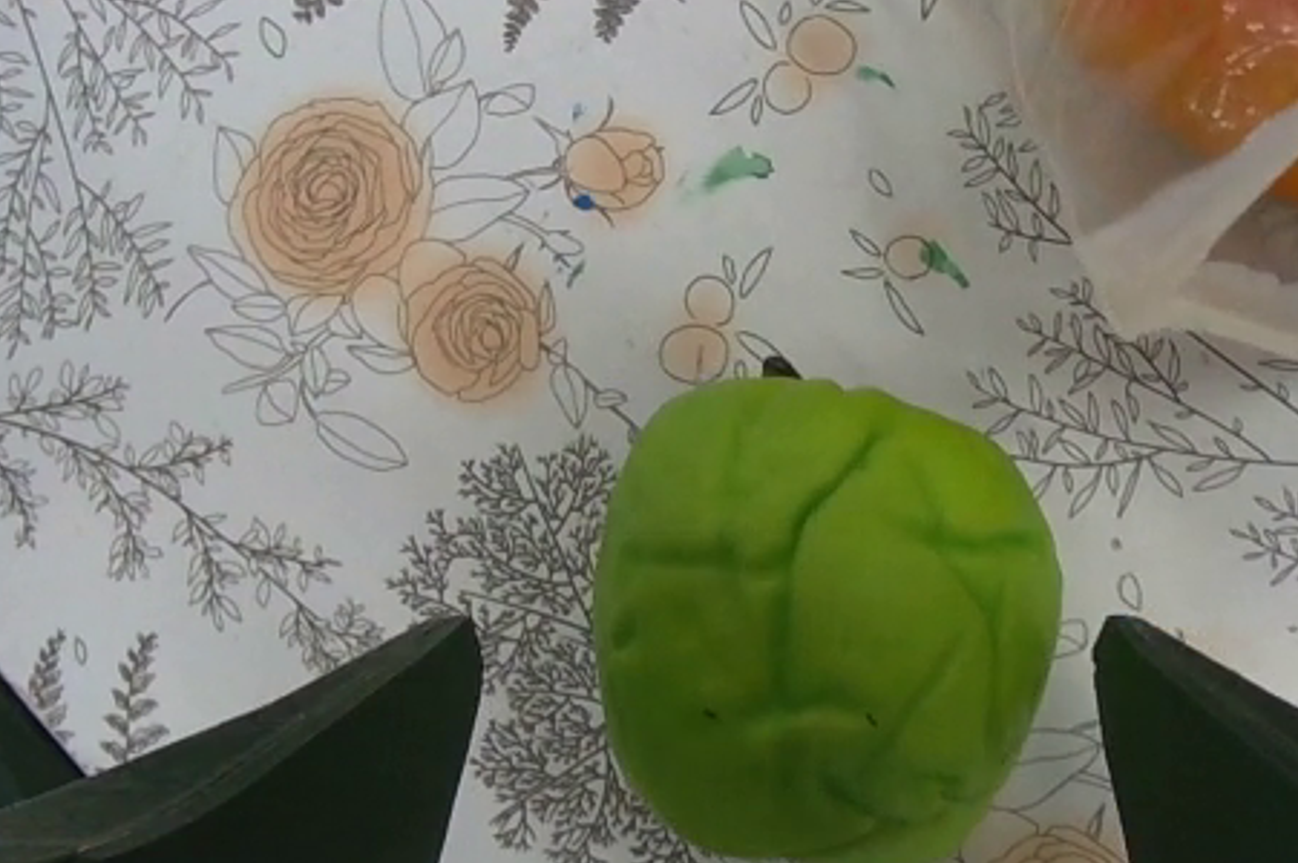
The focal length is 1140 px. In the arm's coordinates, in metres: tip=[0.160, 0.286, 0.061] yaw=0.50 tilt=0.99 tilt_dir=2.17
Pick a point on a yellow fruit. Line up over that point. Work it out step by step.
Yellow fruit: pixel (821, 44)
Spot straight below the gripper: (782, 647)
Gap right in the picture ≈ -0.001 m
Gap up in the picture ≈ 0.109 m
Picture right, in the arm's axes = (cos(yaw), sin(yaw)) = (cos(0.50), sin(0.50)) = (0.878, 0.479)
Picture up, in the arm's axes = (-sin(yaw), cos(yaw)) = (-0.479, 0.878)
Move = gap right × picture right + gap up × picture up = -0.001 × (0.878, 0.479) + 0.109 × (-0.479, 0.878) = (-0.053, 0.095) m
New position = tip + move = (0.160, 0.286) + (-0.053, 0.095) = (0.107, 0.381) m
Length of the move = √((-0.053)² + 0.095²) = 0.109 m
Lined up before the move (within 0.02 m)? 0.109 ≥ 0.02, so no
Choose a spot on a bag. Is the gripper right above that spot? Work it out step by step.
Bag: pixel (1267, 274)
Spot straight below the gripper: (782, 647)
Gap right in the picture ≈ 0.075 m
Gap up in the picture ≈ 0.062 m
Picture right, in the arm's axes = (cos(yaw), sin(yaw)) = (cos(0.50), sin(0.50)) = (0.878, 0.479)
Picture up, in the arm's axes = (-sin(yaw), cos(yaw)) = (-0.479, 0.878)
Move = gap right × picture right + gap up × picture up = 0.075 × (0.878, 0.479) + 0.062 × (-0.479, 0.878) = (0.036, 0.090) m
New position = tip + move = (0.160, 0.286) + (0.036, 0.090) = (0.196, 0.376) m
Length of the move = √(0.036² + 0.090²) = 0.097 m
Lined up (within 0.02 m)? 0.097 ≥ 0.02, so no
